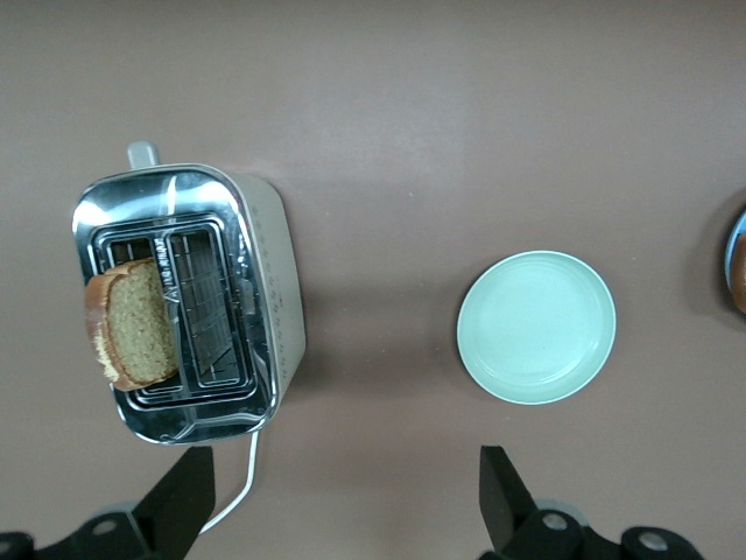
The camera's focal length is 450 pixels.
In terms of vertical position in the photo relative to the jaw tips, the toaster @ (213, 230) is further up.
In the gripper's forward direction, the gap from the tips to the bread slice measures 20.8 centimeters.
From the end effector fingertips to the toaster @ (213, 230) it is 27.3 centimeters.
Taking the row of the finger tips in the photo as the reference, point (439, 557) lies below it.
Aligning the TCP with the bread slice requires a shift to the left.
